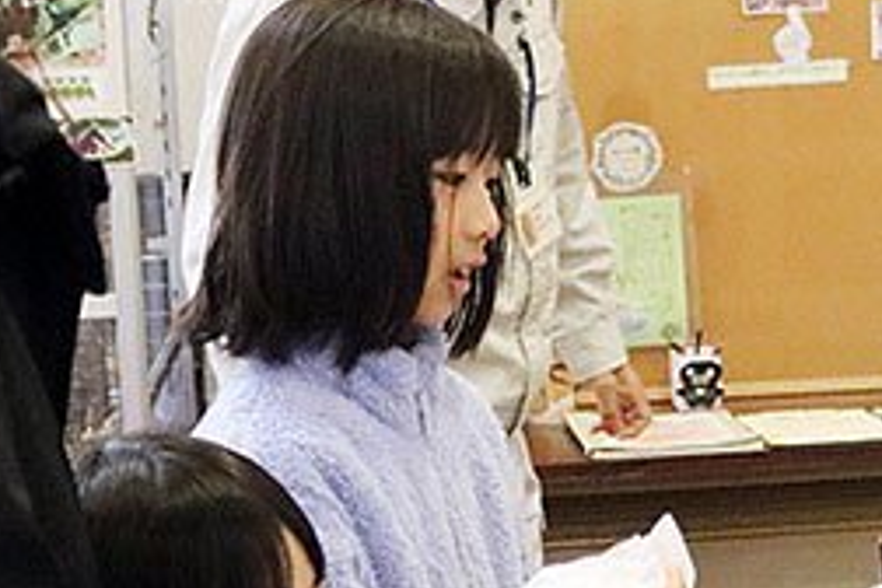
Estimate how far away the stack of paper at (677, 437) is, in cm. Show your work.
Opposite edges: (573, 437), (759, 435)
Physical size ≈ 31.0 cm
Size in the image = √((759 − 573)² + (437 − 435)²) = 186 px
Focal length ≈ 2200 px
Depth = focal length × physical size ÷ size in the image = 2200 × 31.0 ÷ 186 = 366.7 cm
